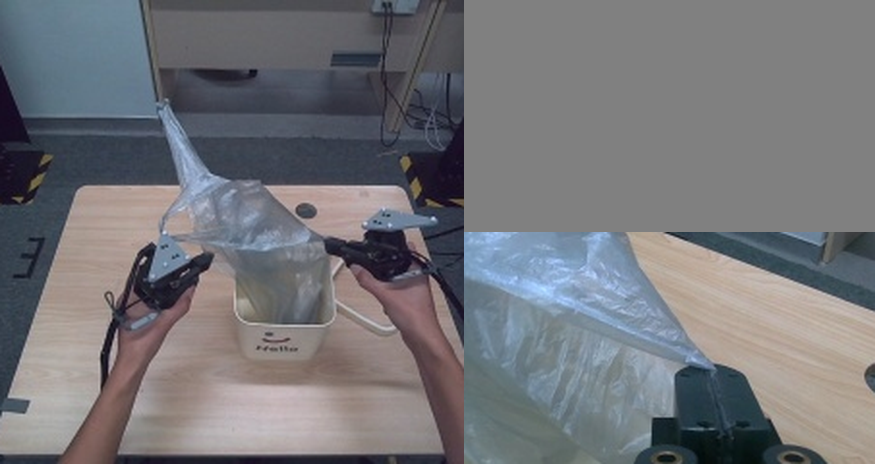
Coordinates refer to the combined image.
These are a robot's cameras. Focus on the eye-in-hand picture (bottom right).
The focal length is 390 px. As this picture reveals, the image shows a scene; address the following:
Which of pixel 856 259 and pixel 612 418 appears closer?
pixel 612 418

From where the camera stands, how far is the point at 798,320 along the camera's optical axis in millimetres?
408

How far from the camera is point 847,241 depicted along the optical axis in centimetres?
160.2

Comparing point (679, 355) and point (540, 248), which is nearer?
point (679, 355)

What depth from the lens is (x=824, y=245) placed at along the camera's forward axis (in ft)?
4.974

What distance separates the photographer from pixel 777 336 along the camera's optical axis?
15.43 inches

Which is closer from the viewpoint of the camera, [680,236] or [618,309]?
[618,309]

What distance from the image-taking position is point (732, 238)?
1750mm

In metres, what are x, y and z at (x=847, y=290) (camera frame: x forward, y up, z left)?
(1.416, 0.210, -0.646)

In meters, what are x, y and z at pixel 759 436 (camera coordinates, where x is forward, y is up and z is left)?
(0.078, -0.018, -0.018)

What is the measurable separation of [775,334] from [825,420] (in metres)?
0.111

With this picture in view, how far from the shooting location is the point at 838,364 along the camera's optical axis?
35.7cm

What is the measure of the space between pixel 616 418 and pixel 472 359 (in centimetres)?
5.5

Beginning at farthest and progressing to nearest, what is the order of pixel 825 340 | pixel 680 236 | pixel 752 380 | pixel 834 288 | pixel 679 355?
pixel 680 236, pixel 834 288, pixel 825 340, pixel 752 380, pixel 679 355

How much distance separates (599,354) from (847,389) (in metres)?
0.271

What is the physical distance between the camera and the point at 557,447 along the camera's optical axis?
0.454 ft

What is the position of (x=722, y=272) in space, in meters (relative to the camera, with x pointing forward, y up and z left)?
(0.485, 0.093, -0.065)

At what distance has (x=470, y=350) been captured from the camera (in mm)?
134

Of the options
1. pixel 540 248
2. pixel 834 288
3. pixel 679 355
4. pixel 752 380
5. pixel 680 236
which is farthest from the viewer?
pixel 680 236

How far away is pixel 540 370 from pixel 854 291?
1475 millimetres

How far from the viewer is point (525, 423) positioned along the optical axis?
140 millimetres

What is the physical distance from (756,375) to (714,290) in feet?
0.466

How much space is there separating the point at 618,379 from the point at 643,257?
0.414 m
